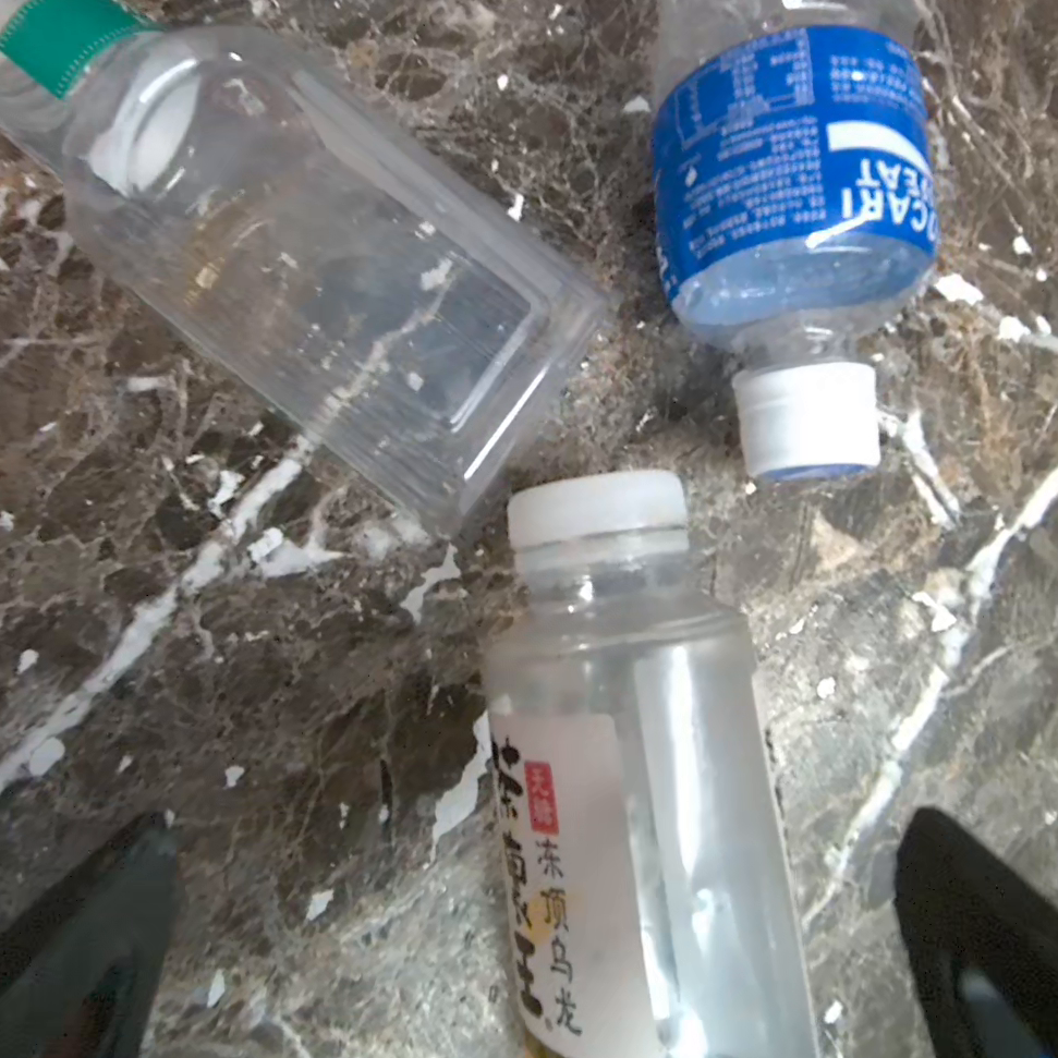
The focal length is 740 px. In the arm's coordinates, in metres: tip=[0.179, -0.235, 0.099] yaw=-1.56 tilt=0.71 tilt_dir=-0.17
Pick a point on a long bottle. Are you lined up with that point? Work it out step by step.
Long bottle: at (664, 1000)
Where the gripper would land if it went straight down: (468, 743)
Offset right in the image: about 0.030 m
Offset up in the image: about -0.033 m
Image right, in the arm's axes = (cos(yaw), sin(yaw)) = (cos(-1.56), sin(-1.56)) = (0.011, -1.000)
Image up, in the arm's axes = (-sin(yaw), cos(yaw)) = (1.000, 0.011)
Move = offset right * image right + offset up * image up = 0.030 * (0.011, -1.000) + (-0.033) * (1.000, 0.011) = (-0.033, -0.030) m
Target = tip + move = (0.179, -0.235) + (-0.033, -0.030) = (0.146, -0.265) m
Distance to move = sqrt((-0.033)^2 + (-0.030)^2) = 0.045 m
Lined up (within 0.02 m)? 0.045 >= 0.02, so no
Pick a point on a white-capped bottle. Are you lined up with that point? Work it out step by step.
White-capped bottle: at (257, 205)
Where the gripper would land if it went straight down: (468, 743)
Offset right in the image: about -0.046 m
Offset up in the image: about 0.099 m
Image right, in the arm's axes = (cos(yaw), sin(yaw)) = (cos(-1.56), sin(-1.56)) = (0.011, -1.000)
Image up, in the arm's axes = (-sin(yaw), cos(yaw)) = (1.000, 0.011)
Move = offset right * image right + offset up * image up = -0.046 * (0.011, -1.000) + 0.099 * (1.000, 0.011) = (0.098, 0.047) m
Target = tip + move = (0.179, -0.235) + (0.098, 0.047) = (0.277, -0.188) m
Distance to move = sqrt(0.098^2 + 0.047^2) = 0.109 m
Lined up (within 0.02 m)? 0.109 >= 0.02, so no
